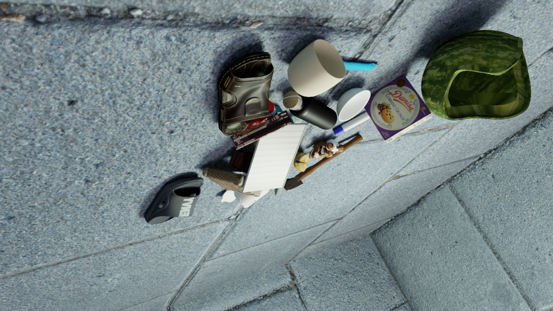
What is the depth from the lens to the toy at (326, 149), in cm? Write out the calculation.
Opposite edges: (311, 152), (343, 147)
True size across the line of sight: about 10.8 cm
Size in the image = sqrt((343 - 311)^2 + (152 - 147)^2) = 32 px
Focal length: about 400 px
Depth = focal length * true size / size in the image = 400 * 10.8 / 32 = 135.0 cm
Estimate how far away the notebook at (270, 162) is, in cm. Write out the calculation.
Opposite edges: (305, 124), (242, 192)
True size across the line of sight: about 25.0 cm
Size in the image = sqrt((305 - 242)^2 + (192 - 124)^2) = 93 px
Depth = focal length * true size / size in the image = 400 * 25.0 / 93 = 107.5 cm
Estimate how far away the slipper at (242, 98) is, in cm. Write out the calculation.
Opposite edges: (245, 55), (245, 128)
True size across the line of sight: about 15.5 cm
Size in the image = 128 - 55 = 73 px
Depth = focal length * true size / size in the image = 400 * 15.5 / 73 = 84.9 cm
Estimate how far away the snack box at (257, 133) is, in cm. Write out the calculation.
Opposite edges: (233, 143), (289, 116)
True size across the line of sight: about 14.6 cm
Size in the image = sqrt((289 - 233)^2 + (143 - 116)^2) = 62 px
Depth = focal length * true size / size in the image = 400 * 14.6 / 62 = 94.2 cm
